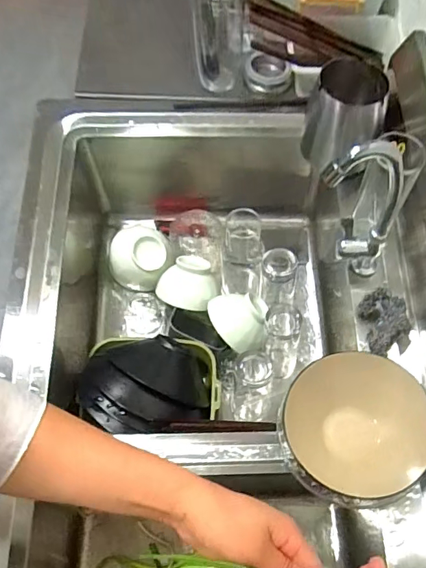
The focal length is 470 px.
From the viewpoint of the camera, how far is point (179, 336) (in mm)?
755

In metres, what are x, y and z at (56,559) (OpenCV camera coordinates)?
(-0.233, 0.407, 0.625)

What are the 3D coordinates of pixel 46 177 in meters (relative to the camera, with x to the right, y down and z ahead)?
(-0.238, -0.135, 0.766)

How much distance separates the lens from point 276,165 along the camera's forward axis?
3.283 ft

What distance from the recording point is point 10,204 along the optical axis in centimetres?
166.3

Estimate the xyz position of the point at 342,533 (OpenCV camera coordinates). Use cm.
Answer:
(19.7, 38.3, 62.8)

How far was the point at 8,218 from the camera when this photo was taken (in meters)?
1.64

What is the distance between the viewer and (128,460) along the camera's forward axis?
33.4 centimetres

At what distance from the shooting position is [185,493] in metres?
0.32

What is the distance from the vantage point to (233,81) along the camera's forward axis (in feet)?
2.98

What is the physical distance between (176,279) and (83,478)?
0.51 meters

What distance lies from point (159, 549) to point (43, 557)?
6.67 inches

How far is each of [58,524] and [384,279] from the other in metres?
0.60

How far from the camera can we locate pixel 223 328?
73.5cm

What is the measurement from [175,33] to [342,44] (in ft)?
1.09

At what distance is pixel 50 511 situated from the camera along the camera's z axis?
65.8 centimetres

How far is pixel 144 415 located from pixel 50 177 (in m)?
0.38

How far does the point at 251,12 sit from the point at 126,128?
270 mm
